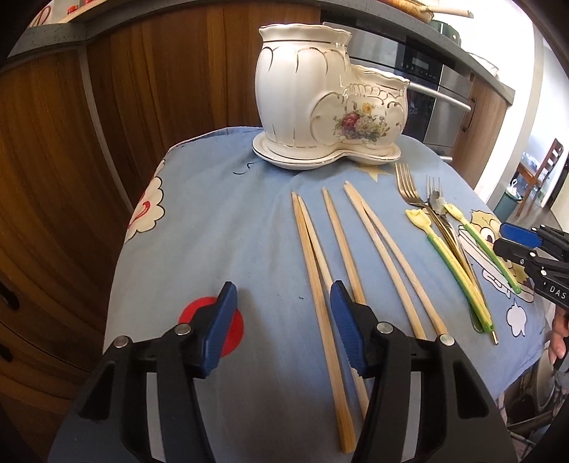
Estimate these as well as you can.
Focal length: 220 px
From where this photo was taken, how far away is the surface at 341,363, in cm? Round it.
Approx. 10 cm.
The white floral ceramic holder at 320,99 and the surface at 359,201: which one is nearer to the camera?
The white floral ceramic holder at 320,99.
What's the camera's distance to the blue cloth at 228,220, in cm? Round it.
Approx. 17 cm.
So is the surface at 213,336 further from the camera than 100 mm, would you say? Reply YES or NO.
NO.
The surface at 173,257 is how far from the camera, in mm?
Approx. 143 mm.
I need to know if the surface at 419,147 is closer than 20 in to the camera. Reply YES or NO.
YES.
